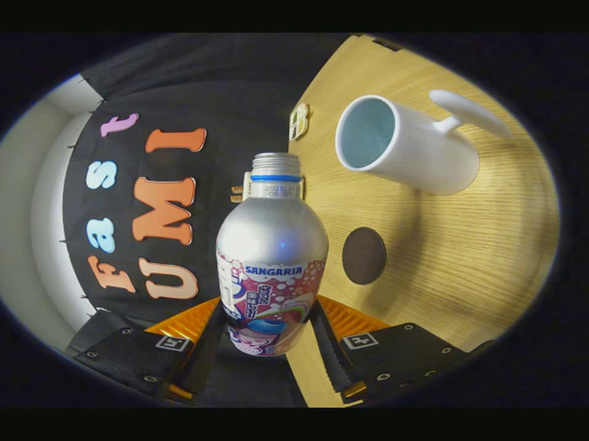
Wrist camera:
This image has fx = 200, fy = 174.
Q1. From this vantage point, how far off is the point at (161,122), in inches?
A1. 25.2 inches.

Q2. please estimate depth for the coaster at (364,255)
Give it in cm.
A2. 23.6 centimeters.

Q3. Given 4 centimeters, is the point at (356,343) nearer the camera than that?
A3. No.

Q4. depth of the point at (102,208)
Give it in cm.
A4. 63.4 centimeters.

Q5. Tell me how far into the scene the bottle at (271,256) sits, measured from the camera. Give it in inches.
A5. 3.5 inches.

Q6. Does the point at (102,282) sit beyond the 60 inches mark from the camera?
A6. No.

